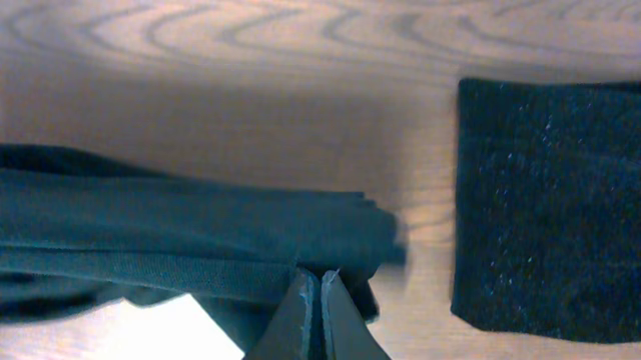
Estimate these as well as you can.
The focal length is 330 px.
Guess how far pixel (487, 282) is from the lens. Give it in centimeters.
31.8 centimeters
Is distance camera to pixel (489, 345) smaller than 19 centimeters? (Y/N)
N
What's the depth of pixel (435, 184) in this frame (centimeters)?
38.2 centimeters
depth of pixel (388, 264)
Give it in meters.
0.374 meters
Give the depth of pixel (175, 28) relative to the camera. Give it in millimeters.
429 millimeters
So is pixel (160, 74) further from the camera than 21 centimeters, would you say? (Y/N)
Y
